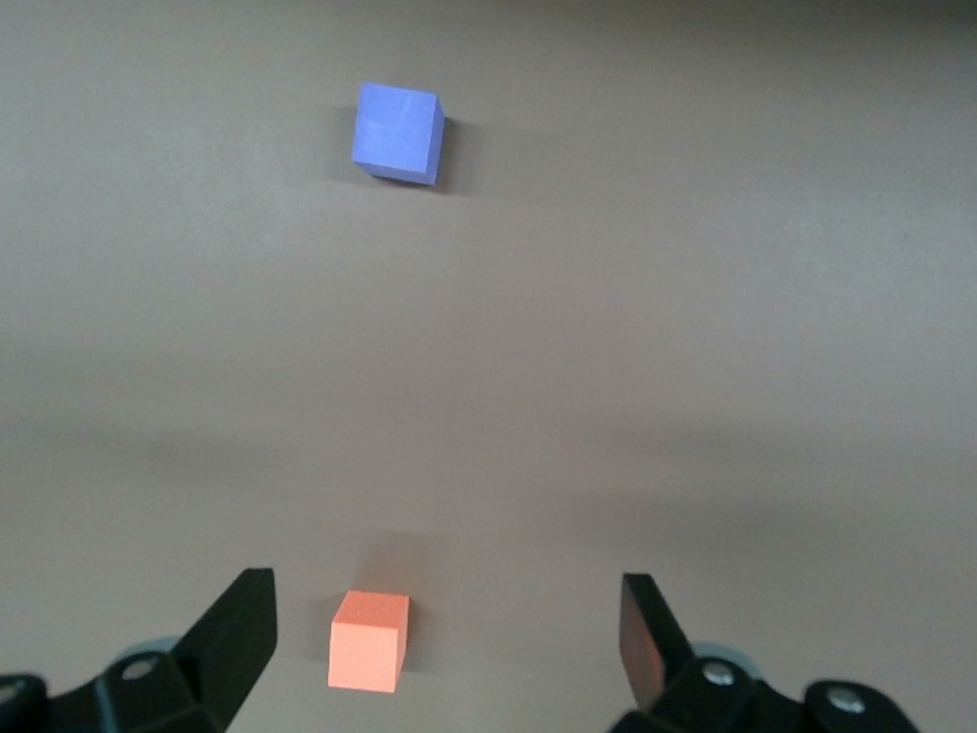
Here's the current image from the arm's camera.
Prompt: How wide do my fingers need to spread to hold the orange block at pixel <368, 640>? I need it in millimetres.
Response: 66 mm

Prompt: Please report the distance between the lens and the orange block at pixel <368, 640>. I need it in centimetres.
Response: 52.5 cm

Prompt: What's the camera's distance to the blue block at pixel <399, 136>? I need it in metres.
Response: 0.458 m

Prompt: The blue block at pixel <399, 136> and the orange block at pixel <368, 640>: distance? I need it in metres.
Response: 0.430 m

